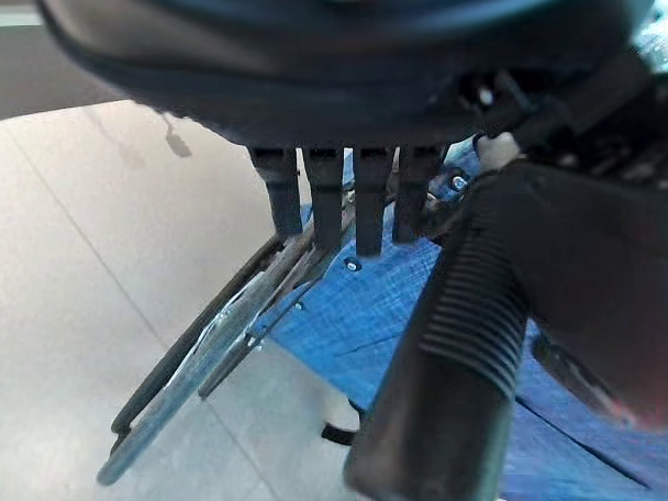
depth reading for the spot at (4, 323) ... 0.617 m
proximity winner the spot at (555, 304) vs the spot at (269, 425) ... the spot at (555, 304)
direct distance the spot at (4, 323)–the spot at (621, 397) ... 0.852 m
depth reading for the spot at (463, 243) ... 0.090 m
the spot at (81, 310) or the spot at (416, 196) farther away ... the spot at (81, 310)
